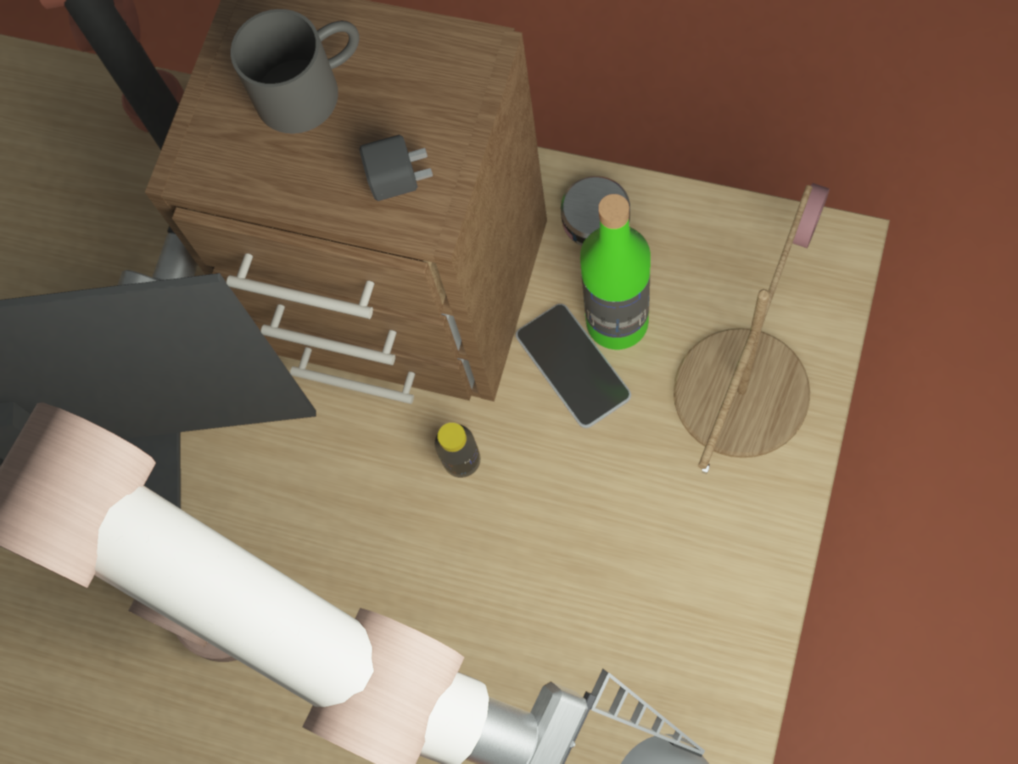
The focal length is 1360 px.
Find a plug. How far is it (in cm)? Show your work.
Position in the image: (391, 167)
Opposite edges: (365, 174), (426, 156)
Span in the image = sqrt((426 - 365)^2 + (174 - 156)^2) = 64 px
True span ≈ 6.0 cm
Distance = focal length * true span / span in the image = 1360 * 6.0 / 64 = 127.5 cm
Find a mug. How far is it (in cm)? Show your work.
Position in the image: (282, 58)
Opposite edges: (278, 130), (300, 14)
Span in the image = sqrt((300 - 278)^2 + (130 - 14)^2) = 118 px
True span ≈ 10.9 cm
Distance = focal length * true span / span in the image = 1360 * 10.9 / 118 = 125.6 cm
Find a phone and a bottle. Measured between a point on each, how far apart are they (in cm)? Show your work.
Phone: pixel (573, 366), depth ≈ 161.4 cm
Bottle: pixel (457, 450), depth ≈ 151.4 cm
Difference across the image ≈ 16.3 cm
Depth difference = 161.4 - 151.4 = 10.0 cm
Straight-line distance = sqrt(difference across the image^2 + depth difference^2) = sqrt(16.3^2 + 10.0^2) = 19.1 cm
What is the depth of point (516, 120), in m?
1.373
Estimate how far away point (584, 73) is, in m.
2.707
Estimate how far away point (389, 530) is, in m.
1.576
